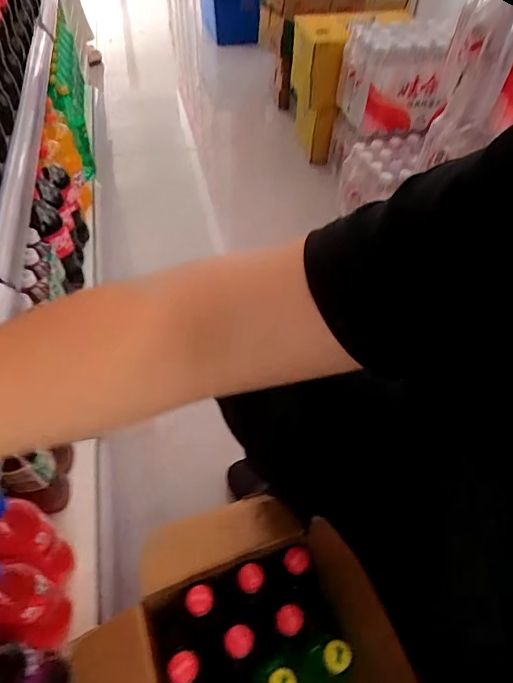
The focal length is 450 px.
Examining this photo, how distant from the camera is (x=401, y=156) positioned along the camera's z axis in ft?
4.074

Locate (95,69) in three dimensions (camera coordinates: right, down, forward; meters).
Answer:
(-0.739, -1.248, 2.080)

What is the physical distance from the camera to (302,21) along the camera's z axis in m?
1.232

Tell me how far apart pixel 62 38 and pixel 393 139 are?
106.5cm

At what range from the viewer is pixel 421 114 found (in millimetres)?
1306

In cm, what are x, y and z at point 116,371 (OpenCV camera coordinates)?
(-9.2, 2.0, 30.0)

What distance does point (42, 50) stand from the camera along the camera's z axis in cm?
105.3

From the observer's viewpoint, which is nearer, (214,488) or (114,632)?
(114,632)

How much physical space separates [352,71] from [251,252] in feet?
4.070

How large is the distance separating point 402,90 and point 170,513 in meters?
1.189

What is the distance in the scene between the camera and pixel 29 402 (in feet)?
0.944

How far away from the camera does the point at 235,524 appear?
66.6cm

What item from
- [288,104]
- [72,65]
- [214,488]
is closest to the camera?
[214,488]

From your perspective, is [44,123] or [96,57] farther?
[96,57]

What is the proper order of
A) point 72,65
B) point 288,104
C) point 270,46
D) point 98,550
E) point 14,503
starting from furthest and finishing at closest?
point 288,104 → point 270,46 → point 72,65 → point 98,550 → point 14,503

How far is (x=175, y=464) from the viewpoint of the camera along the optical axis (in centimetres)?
84.9

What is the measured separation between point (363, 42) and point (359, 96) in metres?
0.131

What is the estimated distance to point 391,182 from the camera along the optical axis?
1.189m

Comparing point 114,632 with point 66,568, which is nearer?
point 114,632

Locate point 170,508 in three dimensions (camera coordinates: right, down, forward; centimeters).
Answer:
(-16.0, 31.2, 85.0)

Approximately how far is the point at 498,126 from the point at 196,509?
3.017ft

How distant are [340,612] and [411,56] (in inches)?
49.42

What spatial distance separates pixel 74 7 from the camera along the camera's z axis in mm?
1697
